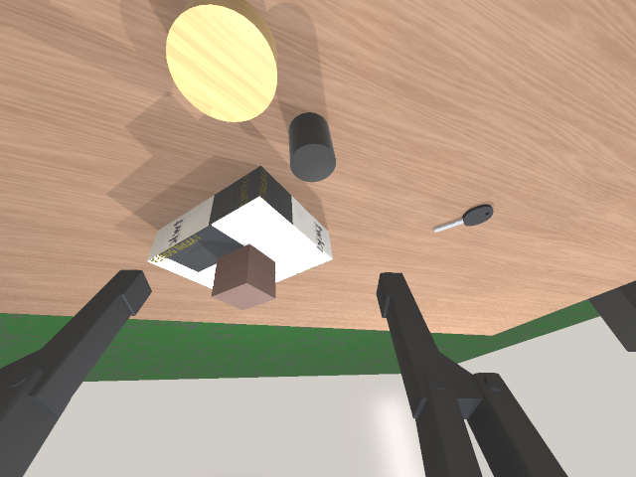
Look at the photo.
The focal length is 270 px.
In this picture, how far from the camera is the box located at (239, 226) (inches)? -> 7.7 in
Can you tell how far the cube located at (244, 278) is from the camera (inches)? -> 7.7 in
What's the camera's distance to the key located at (471, 218) (inches)? -> 10.4 in
Which is at a greater distance from the camera, the spot at (196, 167) or the spot at (456, 6)? -> The spot at (196, 167)
